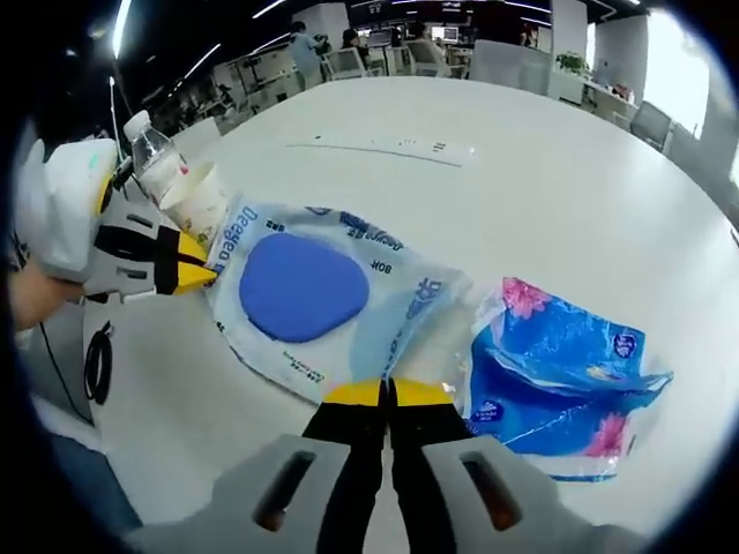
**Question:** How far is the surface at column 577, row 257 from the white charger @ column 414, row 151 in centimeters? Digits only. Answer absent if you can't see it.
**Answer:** absent

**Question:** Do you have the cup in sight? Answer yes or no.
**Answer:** yes

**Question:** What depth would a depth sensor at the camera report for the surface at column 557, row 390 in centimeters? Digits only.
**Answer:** 8.6

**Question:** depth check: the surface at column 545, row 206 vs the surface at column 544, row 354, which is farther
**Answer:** surface at column 545, row 206

